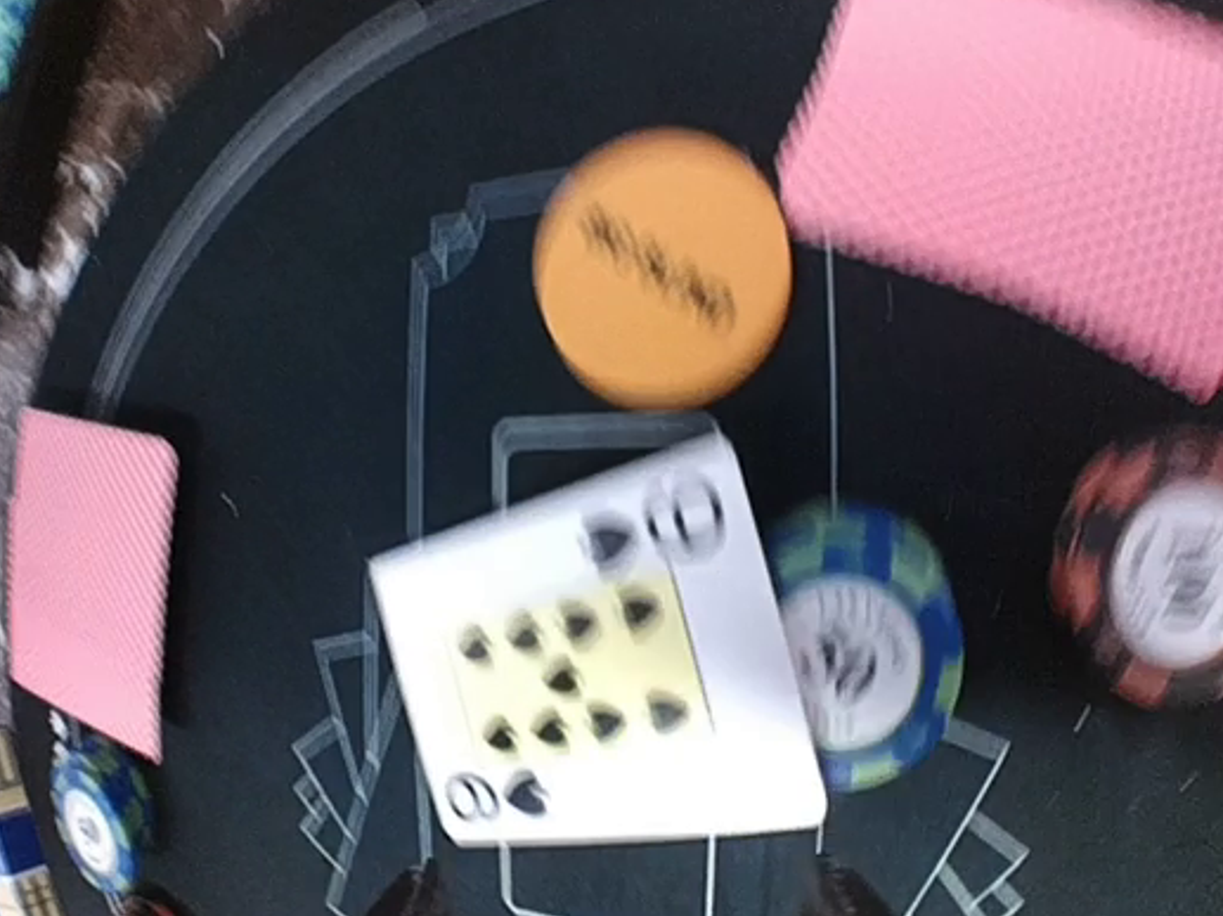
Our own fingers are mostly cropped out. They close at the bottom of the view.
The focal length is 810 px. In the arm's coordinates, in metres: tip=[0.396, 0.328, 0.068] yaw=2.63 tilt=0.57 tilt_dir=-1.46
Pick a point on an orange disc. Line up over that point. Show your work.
Orange disc: at (663, 256)
Where the gripper would land: (712, 801)
Gap right in the image ≈ -0.011 m
Gap up in the image ≈ 0.096 m
Image right, in the arm's axes = (cos(yaw), sin(yaw)) = (cos(2.63), sin(2.63)) = (-0.872, 0.490)
Image up, in the arm's axes = (-sin(yaw), cos(yaw)) = (-0.490, -0.872)
Move = gap right * image right + gap up * image up = -0.011 * (-0.872, 0.490) + 0.096 * (-0.490, -0.872) = (-0.037, -0.089) m
Target = tip + move = (0.396, 0.328) + (-0.037, -0.089) = (0.359, 0.239) m
Distance to move = sqrt((-0.037)^2 + (-0.089)^2) = 0.096 m
Lined up before the move (within 0.02 m)? 0.096 >= 0.02, so no
